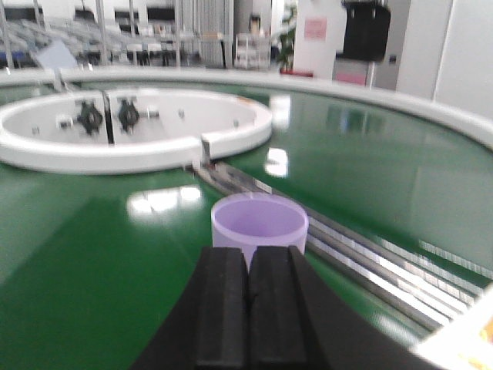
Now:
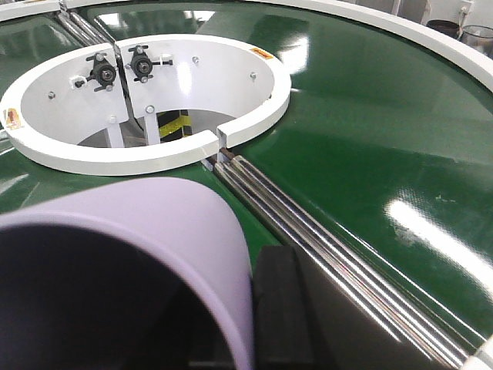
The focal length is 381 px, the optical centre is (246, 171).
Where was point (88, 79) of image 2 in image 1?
[74, 122]
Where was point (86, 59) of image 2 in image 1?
[75, 104]
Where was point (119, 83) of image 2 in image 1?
[105, 131]
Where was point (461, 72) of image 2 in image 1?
[430, 124]
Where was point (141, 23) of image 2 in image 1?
hidden
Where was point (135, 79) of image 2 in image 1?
[120, 127]
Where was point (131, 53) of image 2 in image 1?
[120, 105]
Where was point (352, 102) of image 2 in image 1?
[331, 137]
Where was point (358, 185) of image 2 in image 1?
[343, 184]
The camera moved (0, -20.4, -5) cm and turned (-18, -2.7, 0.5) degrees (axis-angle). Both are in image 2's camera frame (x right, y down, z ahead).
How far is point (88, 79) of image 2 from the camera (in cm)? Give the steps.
Same point in image 1: (74, 122)
Lens distortion: small
Corrected for the turn = (74, 122) rotated by (18, 2.7, -0.5) degrees = (79, -5)
Disparity in y = -5 − 79 = -84 px
Pixels from centre = -5 − 171 = -176 px
Depth = (focal length × move down − pixels from centre × move ahead) / disparity = (381 × (-20.4) − (-176) × (-5)) / (-84) = (-7772.4 − 880) / (-84) = -8652.4 / (-84) = 103.0 cm
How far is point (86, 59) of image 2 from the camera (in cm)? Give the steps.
Same point in image 1: (75, 104)
Lens distortion: small
Corrected for the turn = (75, 104) rotated by (18, 2.7, -0.5) degrees = (77, -27)
Disparity in y = -27 − 59 = -86 px
Pixels from centre = -27 − 171 = -198 px
Depth = (focal length × move down − pixels from centre × move ahead) / disparity = (381 × (-20.4) − (-198) × (-5)) / (-86) = (-7772.4 − 990) / (-86) = -8762.4 / (-86) = 101.9 cm
